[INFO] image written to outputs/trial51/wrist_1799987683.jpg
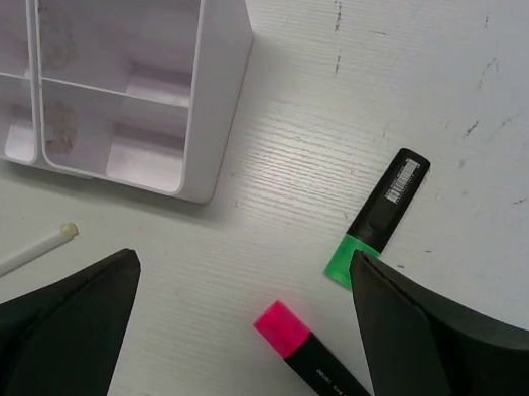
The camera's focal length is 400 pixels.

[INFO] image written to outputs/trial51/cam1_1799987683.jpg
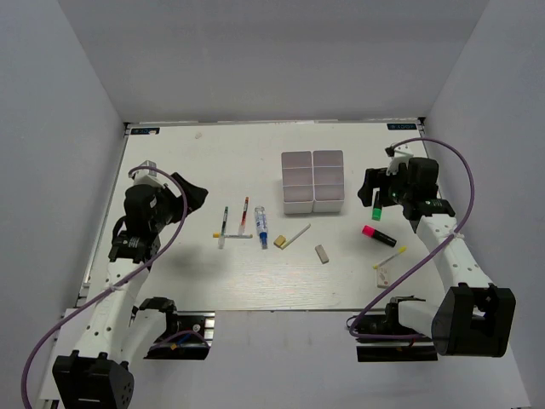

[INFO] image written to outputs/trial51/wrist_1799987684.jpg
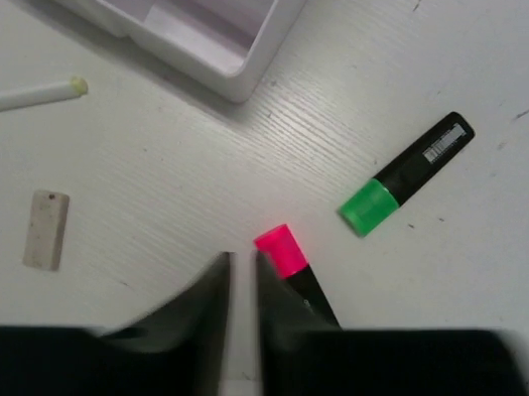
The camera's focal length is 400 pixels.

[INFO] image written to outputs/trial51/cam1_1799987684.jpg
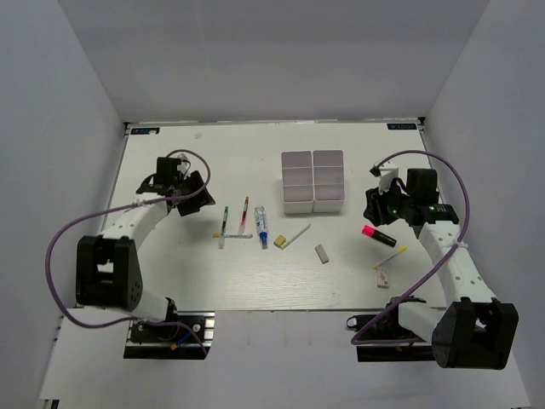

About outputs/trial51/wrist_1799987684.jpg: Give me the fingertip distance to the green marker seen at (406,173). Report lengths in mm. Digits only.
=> 162
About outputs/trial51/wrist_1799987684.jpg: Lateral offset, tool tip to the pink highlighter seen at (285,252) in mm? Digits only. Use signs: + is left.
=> -23
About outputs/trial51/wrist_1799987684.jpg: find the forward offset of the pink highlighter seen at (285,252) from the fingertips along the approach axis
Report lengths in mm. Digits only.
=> 68
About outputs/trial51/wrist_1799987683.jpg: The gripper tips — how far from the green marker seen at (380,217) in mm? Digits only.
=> 150
